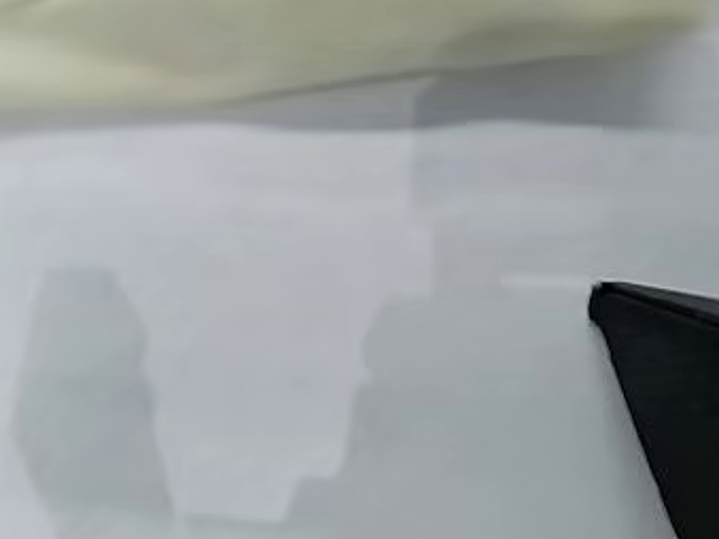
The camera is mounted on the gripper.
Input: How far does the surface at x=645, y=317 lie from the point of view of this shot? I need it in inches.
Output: 3.5 inches
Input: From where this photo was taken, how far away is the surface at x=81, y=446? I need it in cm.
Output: 11.3 centimeters
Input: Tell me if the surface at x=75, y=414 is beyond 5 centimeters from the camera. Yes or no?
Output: yes
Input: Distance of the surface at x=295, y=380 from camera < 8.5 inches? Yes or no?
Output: yes
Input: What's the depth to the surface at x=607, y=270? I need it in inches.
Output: 4.3 inches
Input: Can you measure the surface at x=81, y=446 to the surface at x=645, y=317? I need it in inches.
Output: 3.8 inches
